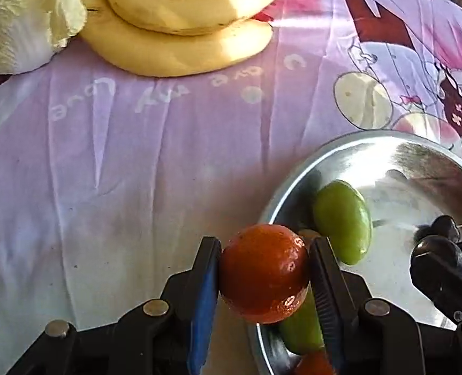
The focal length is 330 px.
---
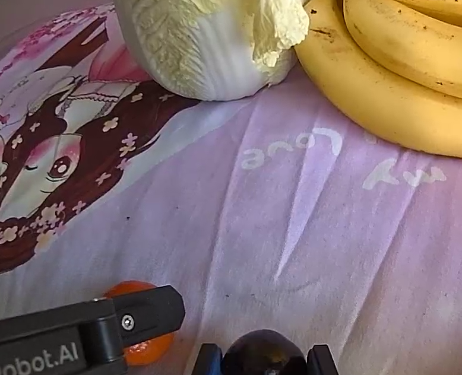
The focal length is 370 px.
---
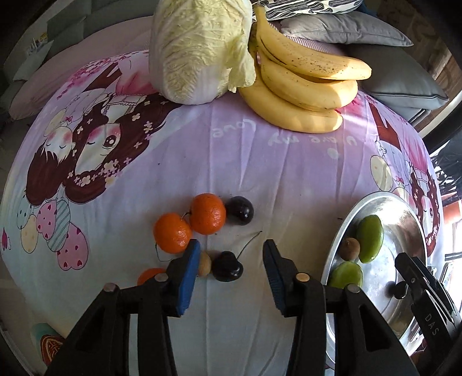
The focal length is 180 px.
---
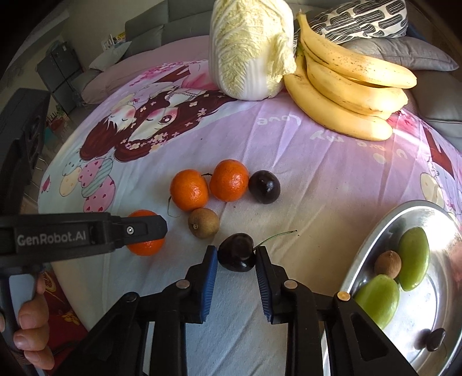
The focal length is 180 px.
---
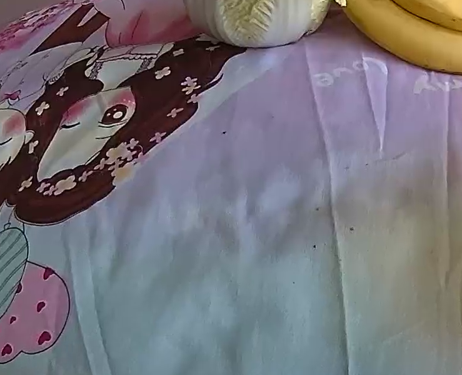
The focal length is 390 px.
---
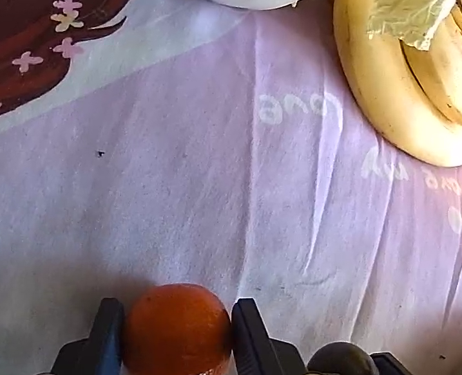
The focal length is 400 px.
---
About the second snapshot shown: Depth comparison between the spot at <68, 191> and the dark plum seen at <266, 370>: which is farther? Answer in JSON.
{"estimate": "spot at <68, 191>"}
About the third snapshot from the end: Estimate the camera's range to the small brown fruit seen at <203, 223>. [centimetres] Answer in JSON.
{"estimate_cm": 13.5}
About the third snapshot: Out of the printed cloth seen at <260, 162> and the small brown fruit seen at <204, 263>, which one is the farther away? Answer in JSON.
{"estimate": "printed cloth"}
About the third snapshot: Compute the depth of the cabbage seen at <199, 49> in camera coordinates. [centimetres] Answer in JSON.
{"estimate_cm": 11.4}
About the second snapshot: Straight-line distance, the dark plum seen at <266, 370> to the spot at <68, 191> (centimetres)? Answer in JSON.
{"estimate_cm": 19.0}
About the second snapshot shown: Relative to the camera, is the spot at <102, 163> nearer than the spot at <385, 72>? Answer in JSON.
{"estimate": false}
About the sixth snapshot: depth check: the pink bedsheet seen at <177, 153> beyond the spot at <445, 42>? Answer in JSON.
{"estimate": false}
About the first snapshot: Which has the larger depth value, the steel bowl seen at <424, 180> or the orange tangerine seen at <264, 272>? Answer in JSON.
{"estimate": "steel bowl"}
